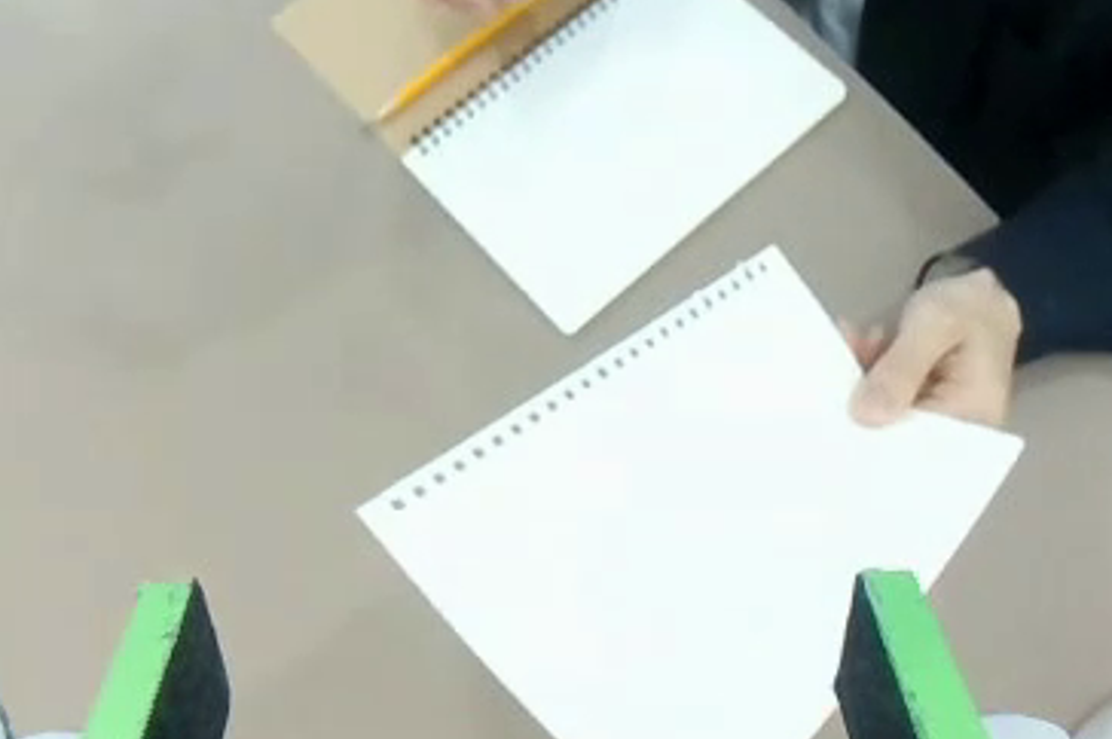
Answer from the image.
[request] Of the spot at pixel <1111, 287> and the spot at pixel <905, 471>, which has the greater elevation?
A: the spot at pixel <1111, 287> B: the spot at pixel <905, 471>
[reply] B
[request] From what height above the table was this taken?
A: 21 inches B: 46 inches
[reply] A
